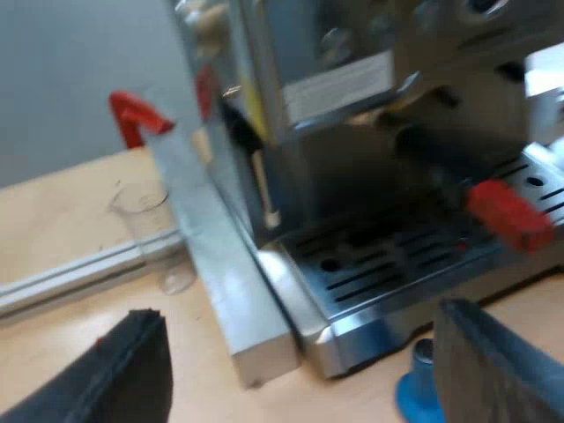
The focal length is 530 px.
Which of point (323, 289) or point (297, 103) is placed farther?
point (323, 289)

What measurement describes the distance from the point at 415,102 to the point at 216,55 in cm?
20.5

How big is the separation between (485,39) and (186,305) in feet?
1.187

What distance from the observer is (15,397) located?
48.3 centimetres

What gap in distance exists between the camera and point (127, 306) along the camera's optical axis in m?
0.550

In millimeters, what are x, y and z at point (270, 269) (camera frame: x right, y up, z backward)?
(-16, -40, -486)

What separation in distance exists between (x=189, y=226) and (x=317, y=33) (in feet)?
1.002

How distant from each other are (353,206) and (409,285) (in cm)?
11.2

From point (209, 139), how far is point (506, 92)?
0.298 meters

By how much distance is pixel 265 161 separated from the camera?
455 mm

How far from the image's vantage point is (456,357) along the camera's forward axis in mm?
107

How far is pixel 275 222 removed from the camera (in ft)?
1.596

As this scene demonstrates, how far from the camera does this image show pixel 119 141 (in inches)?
33.44

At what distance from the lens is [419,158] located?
350mm

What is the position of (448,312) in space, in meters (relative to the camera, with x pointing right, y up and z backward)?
(0.033, -0.018, -0.110)

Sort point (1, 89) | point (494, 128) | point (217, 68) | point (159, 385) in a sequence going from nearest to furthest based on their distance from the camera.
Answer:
point (159, 385), point (217, 68), point (494, 128), point (1, 89)

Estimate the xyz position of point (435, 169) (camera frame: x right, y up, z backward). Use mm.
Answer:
(92, 35, -334)

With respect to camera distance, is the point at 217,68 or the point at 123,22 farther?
the point at 123,22

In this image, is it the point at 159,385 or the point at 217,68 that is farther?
the point at 217,68

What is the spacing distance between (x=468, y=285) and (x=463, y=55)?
0.645ft

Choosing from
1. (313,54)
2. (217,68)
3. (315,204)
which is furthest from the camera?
(315,204)

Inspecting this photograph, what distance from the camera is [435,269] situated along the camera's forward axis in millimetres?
454

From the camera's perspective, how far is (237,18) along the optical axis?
288mm
